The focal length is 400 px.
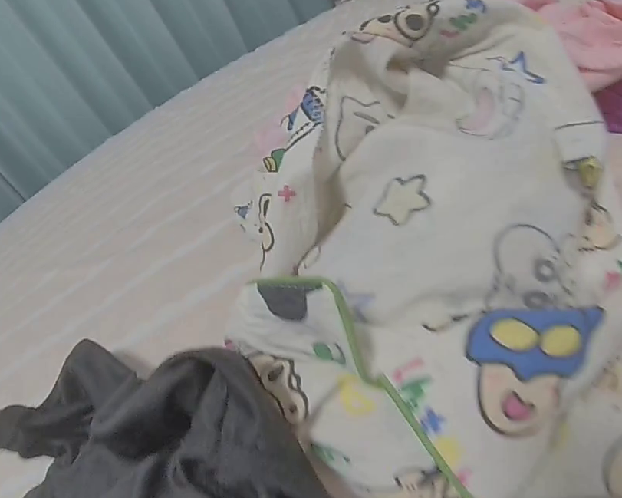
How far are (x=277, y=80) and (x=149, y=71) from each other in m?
0.860

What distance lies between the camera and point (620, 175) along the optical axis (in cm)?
22.2

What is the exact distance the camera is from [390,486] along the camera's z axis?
13.0 centimetres

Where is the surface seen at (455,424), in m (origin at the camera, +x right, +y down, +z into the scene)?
(0.046, 0.052, 0.111)

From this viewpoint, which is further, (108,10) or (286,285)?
(108,10)

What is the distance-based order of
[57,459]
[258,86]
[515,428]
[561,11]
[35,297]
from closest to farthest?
1. [515,428]
2. [57,459]
3. [561,11]
4. [35,297]
5. [258,86]

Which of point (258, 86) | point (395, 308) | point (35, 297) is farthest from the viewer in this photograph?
point (258, 86)

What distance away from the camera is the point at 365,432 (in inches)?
5.08

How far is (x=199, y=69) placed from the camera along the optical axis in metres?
1.348

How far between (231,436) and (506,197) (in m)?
0.124

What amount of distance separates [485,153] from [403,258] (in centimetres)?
4.8

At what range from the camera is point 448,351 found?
0.391 ft

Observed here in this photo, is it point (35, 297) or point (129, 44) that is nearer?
point (35, 297)

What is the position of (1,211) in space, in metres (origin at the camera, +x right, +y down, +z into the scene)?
(-1.196, -0.198, 1.302)

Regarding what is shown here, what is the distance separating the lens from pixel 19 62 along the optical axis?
1106 millimetres

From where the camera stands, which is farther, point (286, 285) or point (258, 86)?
point (258, 86)

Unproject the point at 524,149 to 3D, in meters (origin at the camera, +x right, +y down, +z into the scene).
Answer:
(0.077, -0.038, 0.138)

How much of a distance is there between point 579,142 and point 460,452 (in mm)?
125

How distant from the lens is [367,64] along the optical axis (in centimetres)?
17.9

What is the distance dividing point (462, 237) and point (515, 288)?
0.081 ft

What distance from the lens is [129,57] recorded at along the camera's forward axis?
1.244m

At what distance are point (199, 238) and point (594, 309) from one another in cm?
30.3

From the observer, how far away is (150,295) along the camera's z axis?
314mm
